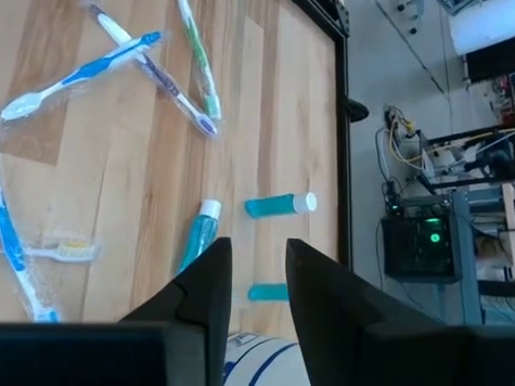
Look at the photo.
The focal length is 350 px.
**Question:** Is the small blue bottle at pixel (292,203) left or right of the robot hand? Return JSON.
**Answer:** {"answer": "right"}

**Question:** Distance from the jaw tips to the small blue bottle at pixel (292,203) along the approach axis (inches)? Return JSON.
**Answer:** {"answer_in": 11.6}

